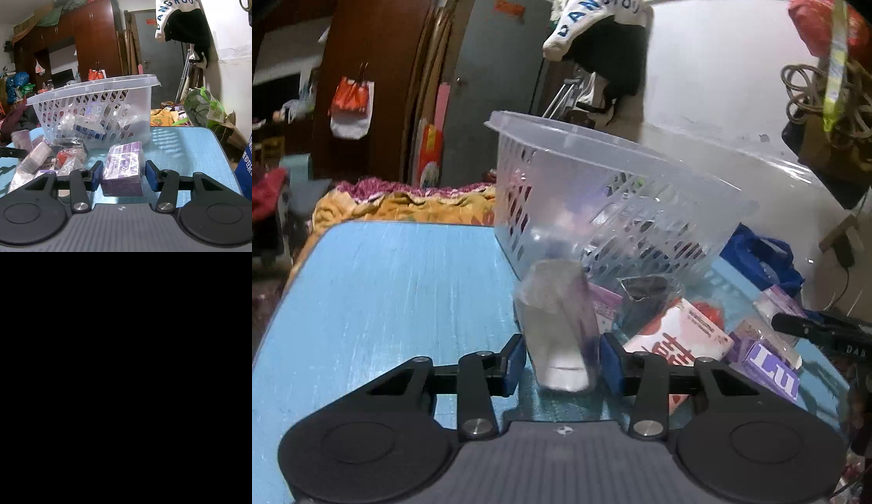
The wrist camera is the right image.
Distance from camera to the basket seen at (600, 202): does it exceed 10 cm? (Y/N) Y.
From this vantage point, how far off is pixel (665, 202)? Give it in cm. Pixel (665, 202) sits about 21.0 cm away.
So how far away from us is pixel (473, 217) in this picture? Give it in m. 0.885 m or so.
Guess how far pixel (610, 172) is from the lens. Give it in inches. I'd estimate 6.8 in.
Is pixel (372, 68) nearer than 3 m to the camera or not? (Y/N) Y.
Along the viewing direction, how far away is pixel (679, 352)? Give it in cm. Approximately 15.2 cm.
